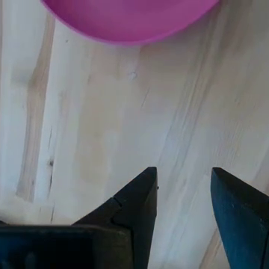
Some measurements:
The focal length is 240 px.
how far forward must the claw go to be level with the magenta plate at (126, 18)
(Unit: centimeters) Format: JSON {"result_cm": 12.4}
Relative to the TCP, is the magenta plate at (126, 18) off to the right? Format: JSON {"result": false}
